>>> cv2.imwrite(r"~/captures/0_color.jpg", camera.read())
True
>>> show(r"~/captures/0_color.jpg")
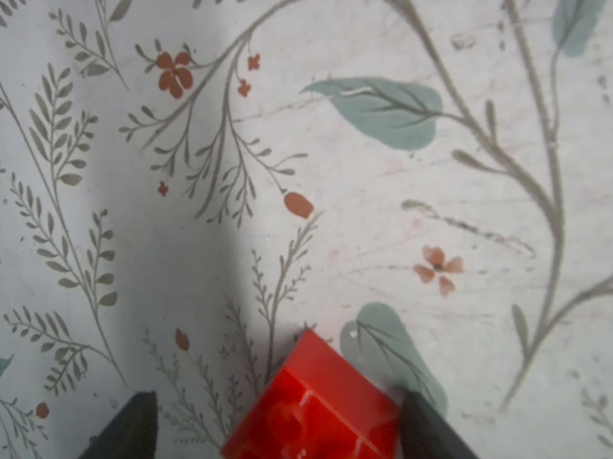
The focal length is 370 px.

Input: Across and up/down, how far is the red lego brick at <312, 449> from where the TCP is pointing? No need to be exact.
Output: right by 1 centimeter, down by 0 centimeters
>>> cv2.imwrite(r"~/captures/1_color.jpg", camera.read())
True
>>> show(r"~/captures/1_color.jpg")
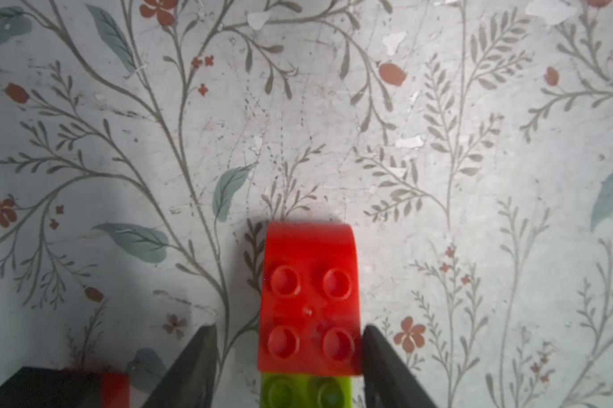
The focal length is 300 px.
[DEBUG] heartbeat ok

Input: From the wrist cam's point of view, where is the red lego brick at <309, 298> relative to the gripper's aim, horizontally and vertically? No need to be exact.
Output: right by 1 centimeter, up by 1 centimeter
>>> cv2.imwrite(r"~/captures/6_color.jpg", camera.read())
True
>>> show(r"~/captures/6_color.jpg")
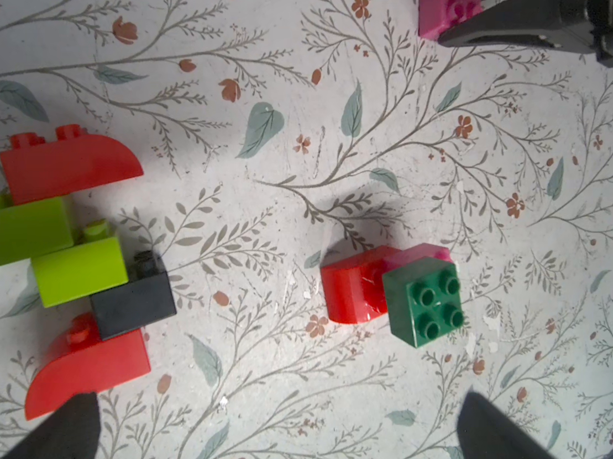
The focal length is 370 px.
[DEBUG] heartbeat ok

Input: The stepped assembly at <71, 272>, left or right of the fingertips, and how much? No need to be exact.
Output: left by 8 centimeters
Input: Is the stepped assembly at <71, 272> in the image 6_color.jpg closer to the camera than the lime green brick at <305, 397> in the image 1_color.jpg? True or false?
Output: false
